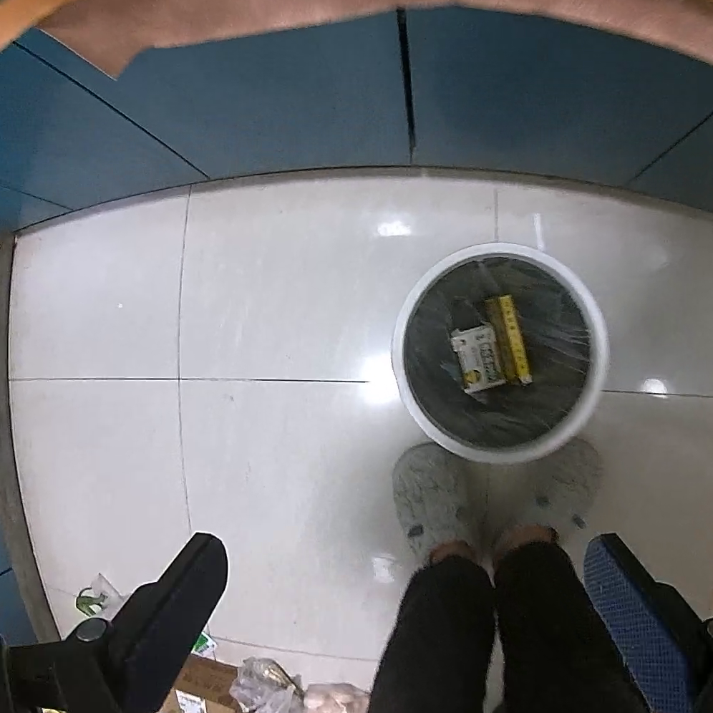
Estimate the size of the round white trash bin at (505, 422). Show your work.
Real size ~ 24.9 cm
Edge pixels: (473, 460), (526, 247)
Apparent size = sqrt((526 - 473)**2 + (460 - 247)**2) = 219 px
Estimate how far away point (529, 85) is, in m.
0.35
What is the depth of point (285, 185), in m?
0.71
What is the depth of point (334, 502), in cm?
78.7
